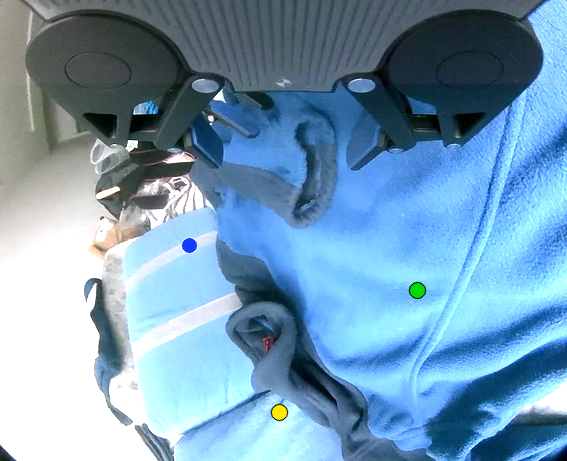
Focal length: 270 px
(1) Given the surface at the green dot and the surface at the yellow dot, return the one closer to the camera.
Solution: The surface at the green dot
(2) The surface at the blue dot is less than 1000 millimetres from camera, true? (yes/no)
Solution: Yes
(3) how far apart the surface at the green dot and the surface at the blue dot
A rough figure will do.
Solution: 589 millimetres
